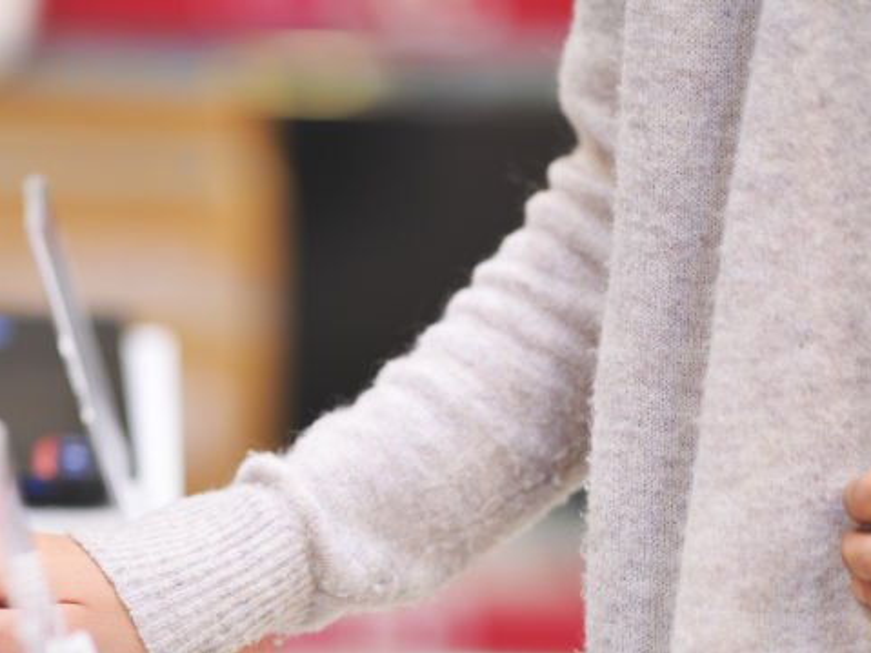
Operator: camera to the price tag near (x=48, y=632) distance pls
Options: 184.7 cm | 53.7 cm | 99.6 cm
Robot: 99.6 cm
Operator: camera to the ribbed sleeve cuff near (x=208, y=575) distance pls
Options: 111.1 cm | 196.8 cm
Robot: 111.1 cm
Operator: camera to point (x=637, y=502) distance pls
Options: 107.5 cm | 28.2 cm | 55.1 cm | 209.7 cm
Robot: 107.5 cm
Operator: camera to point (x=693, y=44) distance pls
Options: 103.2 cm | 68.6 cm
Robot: 103.2 cm
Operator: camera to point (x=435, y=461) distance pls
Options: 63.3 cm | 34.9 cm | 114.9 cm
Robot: 114.9 cm
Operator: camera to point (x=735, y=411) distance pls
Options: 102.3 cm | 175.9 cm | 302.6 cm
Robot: 102.3 cm
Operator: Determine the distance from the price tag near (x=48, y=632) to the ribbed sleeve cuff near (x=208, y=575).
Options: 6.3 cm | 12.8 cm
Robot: 12.8 cm
